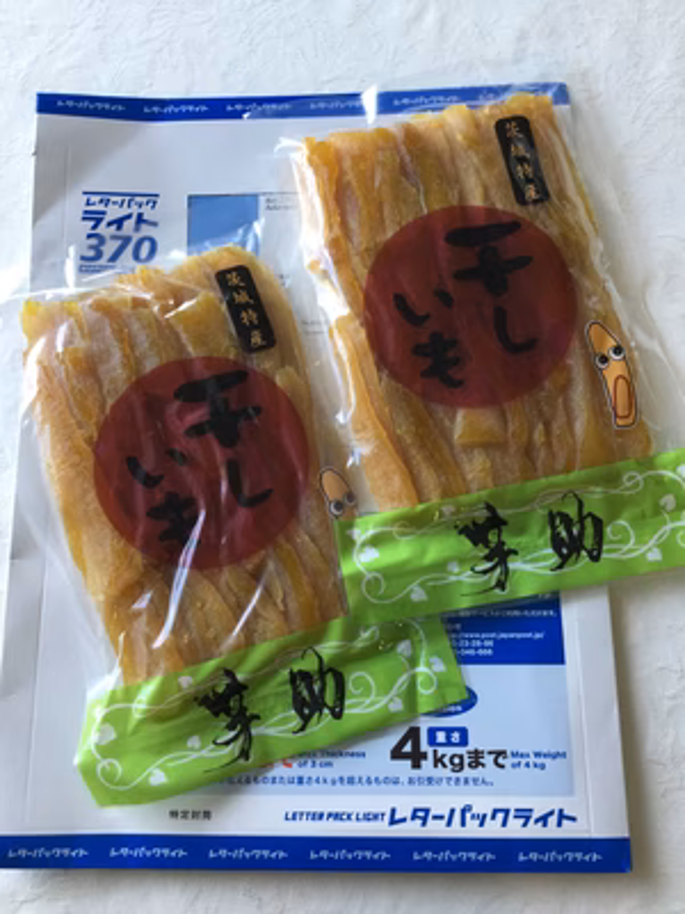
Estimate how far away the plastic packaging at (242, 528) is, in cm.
33.2
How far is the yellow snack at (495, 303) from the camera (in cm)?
34.8
